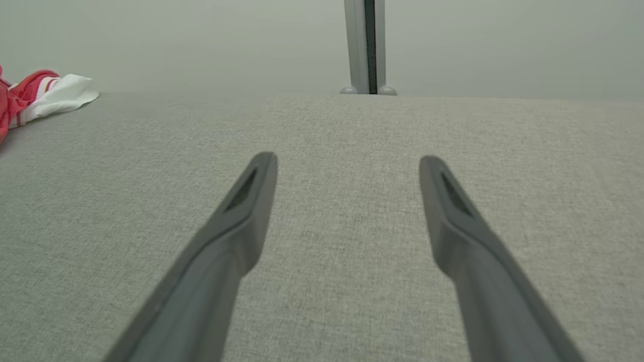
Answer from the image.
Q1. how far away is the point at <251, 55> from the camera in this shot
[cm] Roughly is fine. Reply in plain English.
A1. Judging by eye, the point at <251, 55> is 73 cm from the camera.

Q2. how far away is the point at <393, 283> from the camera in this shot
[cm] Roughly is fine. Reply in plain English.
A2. Judging by eye, the point at <393, 283> is 20 cm from the camera.

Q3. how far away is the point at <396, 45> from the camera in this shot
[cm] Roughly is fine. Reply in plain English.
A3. Judging by eye, the point at <396, 45> is 65 cm from the camera.

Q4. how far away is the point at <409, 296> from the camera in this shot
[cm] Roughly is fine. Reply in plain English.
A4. Judging by eye, the point at <409, 296> is 19 cm from the camera.

